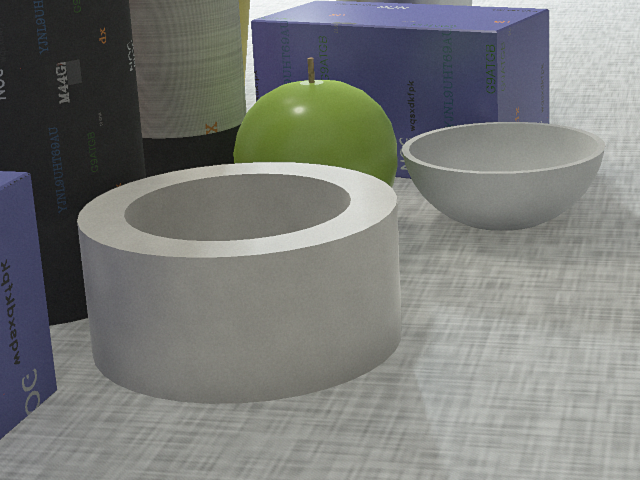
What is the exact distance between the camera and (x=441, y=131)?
60.8 centimetres

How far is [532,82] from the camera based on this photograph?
0.648 meters

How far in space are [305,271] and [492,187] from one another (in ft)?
0.487

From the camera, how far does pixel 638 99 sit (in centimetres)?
78.1

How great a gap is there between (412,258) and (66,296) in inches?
5.44

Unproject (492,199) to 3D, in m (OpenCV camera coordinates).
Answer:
(0.069, -0.016, 0.546)

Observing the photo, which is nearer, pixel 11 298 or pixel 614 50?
pixel 11 298

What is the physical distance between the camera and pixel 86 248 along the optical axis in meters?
0.440

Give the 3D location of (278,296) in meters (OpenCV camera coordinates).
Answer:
(-0.013, 0.017, 0.415)

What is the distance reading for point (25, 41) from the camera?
46.1 centimetres

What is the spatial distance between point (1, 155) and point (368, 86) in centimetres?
22.4

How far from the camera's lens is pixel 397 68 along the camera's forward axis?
2.088 feet

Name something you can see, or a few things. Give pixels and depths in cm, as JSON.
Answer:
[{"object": "bowl", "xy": [504, 190], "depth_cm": 54.2}]

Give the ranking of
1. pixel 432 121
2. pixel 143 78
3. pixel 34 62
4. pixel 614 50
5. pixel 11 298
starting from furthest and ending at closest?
pixel 614 50 → pixel 432 121 → pixel 143 78 → pixel 34 62 → pixel 11 298

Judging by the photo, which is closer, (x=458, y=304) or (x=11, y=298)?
(x=11, y=298)

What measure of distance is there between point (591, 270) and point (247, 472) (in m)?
0.193

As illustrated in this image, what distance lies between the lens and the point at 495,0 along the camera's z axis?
114.9 cm

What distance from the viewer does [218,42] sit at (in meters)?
0.583
